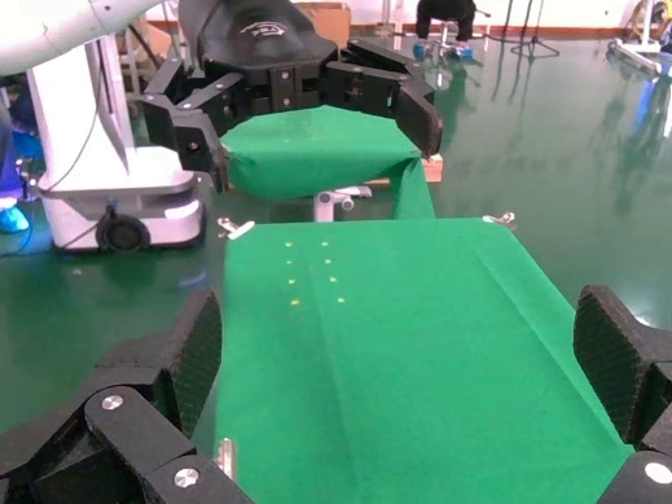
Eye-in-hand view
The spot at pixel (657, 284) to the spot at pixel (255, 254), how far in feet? Approx. 4.7 ft
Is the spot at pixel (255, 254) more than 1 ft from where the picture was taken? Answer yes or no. Yes
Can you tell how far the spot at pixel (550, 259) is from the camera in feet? Approx. 6.3 ft
